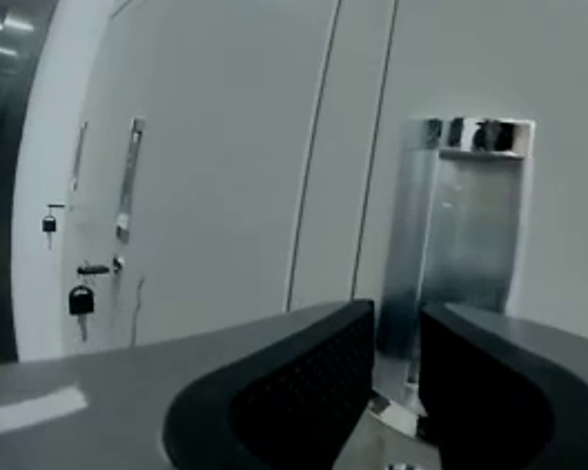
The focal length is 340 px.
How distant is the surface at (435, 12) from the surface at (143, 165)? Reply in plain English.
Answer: The Euclidean distance from the surface at (143, 165) to the surface at (435, 12) measures 24.8 cm.
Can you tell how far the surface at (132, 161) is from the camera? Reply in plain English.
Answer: The surface at (132, 161) sits 29.5 cm from the camera.
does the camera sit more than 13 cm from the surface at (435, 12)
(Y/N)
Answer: N.
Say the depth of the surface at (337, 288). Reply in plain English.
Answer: The distance from the camera to the surface at (337, 288) is 12.2 cm.
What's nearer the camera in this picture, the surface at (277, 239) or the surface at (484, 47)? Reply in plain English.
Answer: Between the surface at (484, 47) and the surface at (277, 239), the nearer to the camera turns out to be the surface at (484, 47).
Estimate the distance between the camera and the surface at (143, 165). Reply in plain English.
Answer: The camera is separated from the surface at (143, 165) by 27.2 cm.
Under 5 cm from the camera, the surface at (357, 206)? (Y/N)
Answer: N.
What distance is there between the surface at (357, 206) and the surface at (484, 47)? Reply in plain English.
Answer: Between the surface at (357, 206) and the surface at (484, 47), the distance is 6.7 cm.
